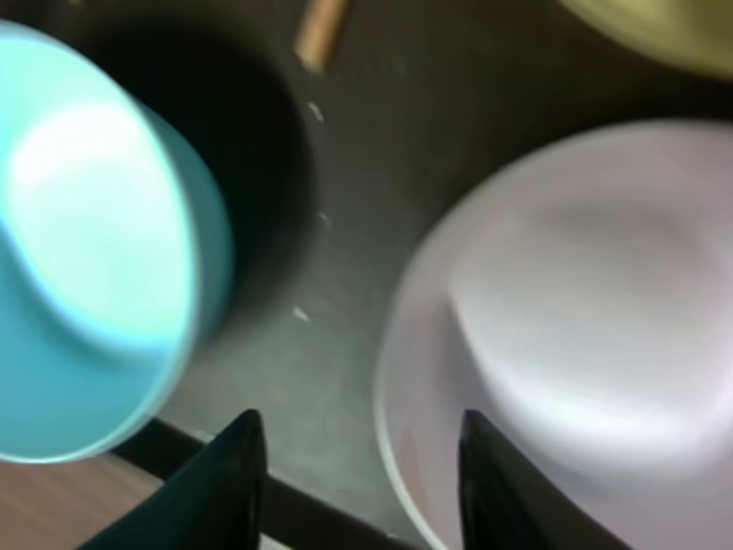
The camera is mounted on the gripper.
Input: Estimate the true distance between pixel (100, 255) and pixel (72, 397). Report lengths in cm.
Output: 5.0
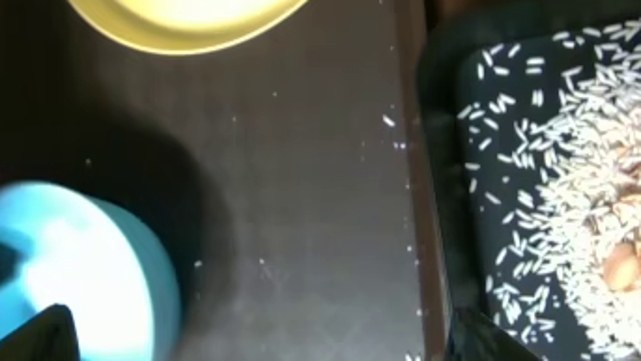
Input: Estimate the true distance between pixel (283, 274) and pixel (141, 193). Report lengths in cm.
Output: 8.6
